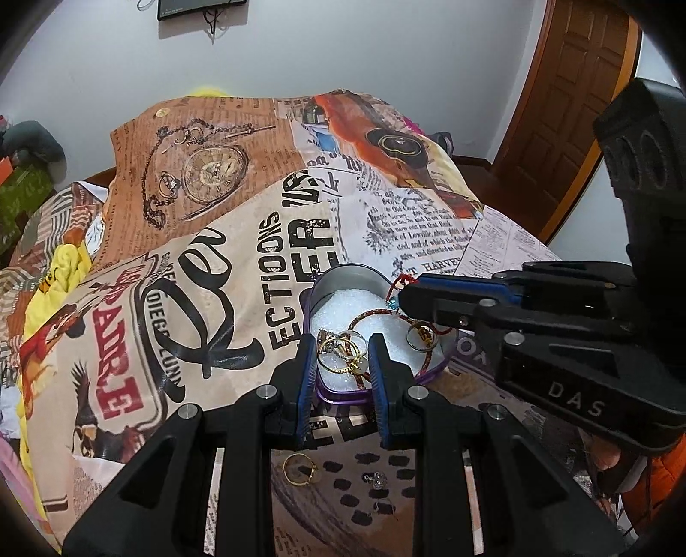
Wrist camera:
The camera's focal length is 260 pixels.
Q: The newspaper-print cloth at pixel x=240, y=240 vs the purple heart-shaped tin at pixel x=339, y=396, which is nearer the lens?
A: the purple heart-shaped tin
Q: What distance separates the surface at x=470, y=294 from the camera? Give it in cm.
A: approximately 10.7 cm
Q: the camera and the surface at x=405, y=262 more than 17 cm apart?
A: yep
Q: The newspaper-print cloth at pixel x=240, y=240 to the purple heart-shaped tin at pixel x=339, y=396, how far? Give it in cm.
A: approximately 18.2 cm
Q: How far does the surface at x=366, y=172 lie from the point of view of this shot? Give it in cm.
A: approximately 38.2 cm
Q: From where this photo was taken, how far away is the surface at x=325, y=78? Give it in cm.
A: approximately 106.8 cm
